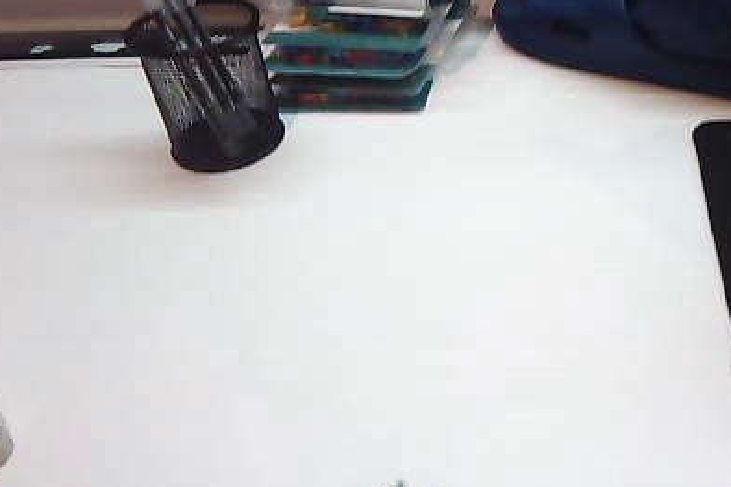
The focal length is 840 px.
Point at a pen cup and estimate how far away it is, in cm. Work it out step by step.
Pixel: (210, 86)
Edges: (156, 102), (265, 68)
Apparent size = √((265 − 156)² + (102 − 68)²) = 114 px
True size ≈ 7.9 cm
Depth = focal length × true size ÷ apparent size = 840 × 7.9 ÷ 114 = 58.2 cm
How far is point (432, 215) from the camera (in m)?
0.544
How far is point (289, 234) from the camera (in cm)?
54.0
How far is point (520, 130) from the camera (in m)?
0.615
